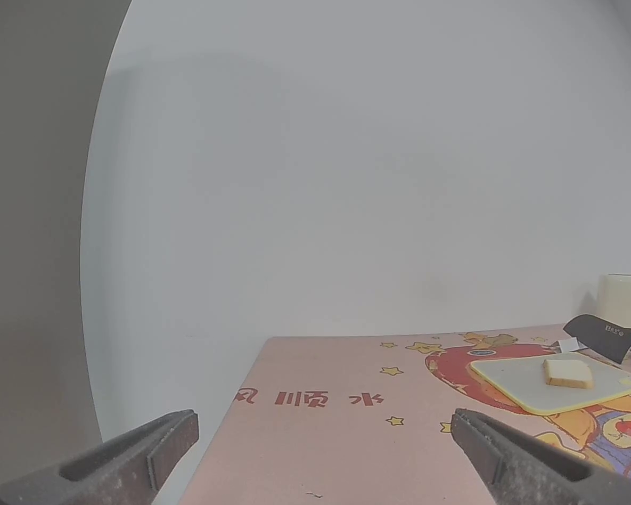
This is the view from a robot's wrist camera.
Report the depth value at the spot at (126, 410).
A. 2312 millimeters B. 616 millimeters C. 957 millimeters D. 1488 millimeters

B

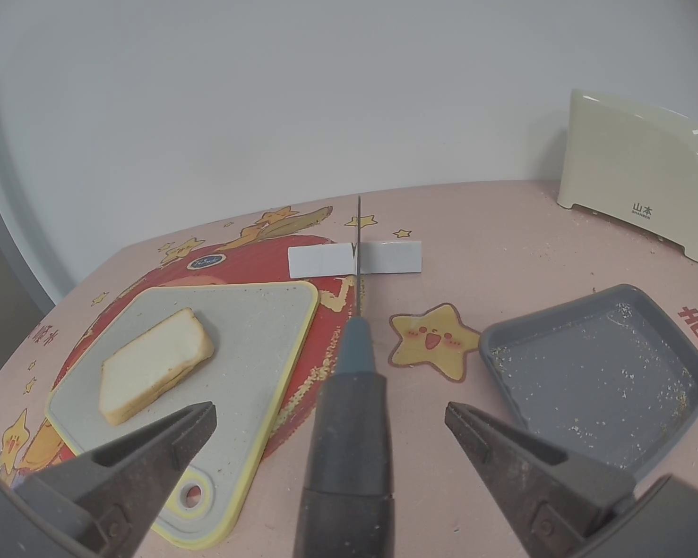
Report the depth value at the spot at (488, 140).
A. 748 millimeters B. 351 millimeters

B

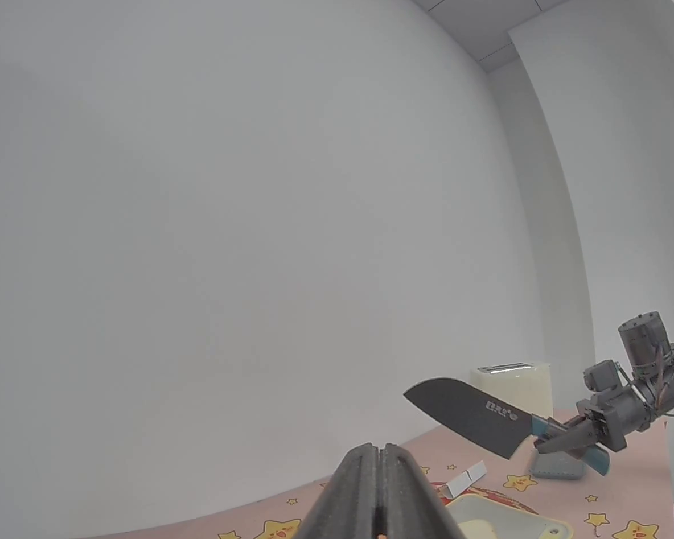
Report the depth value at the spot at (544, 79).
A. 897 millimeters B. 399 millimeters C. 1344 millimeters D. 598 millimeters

C

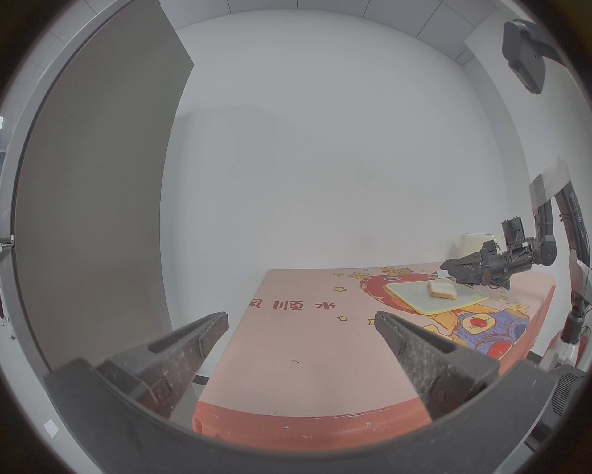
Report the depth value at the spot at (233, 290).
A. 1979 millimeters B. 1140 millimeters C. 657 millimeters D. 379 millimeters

C

